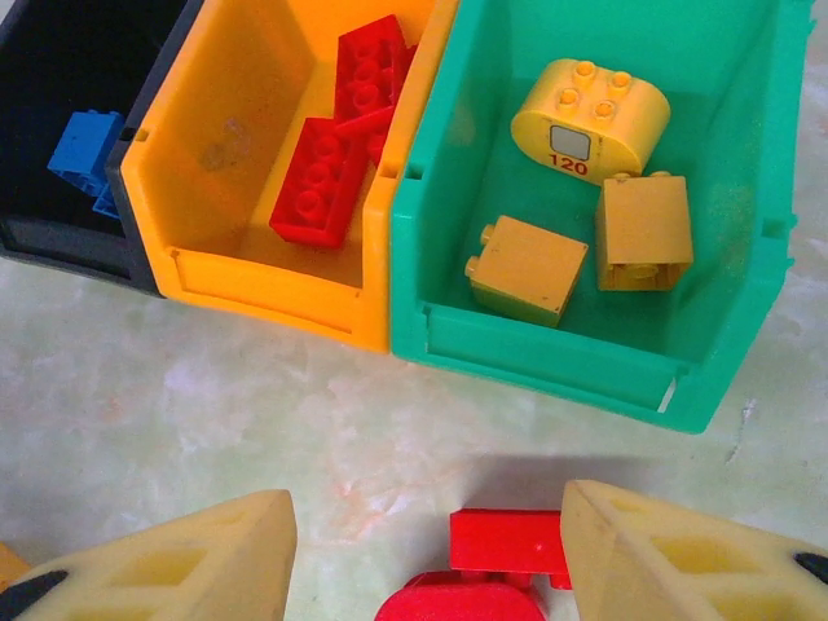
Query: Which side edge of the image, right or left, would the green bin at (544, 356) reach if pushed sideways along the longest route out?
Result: left
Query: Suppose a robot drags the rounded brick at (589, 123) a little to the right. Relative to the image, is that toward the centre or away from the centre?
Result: away from the centre
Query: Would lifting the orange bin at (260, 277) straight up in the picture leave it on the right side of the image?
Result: no
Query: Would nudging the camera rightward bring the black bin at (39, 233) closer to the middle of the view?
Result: no
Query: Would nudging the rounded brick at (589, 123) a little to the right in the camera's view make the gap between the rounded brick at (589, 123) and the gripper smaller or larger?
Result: larger
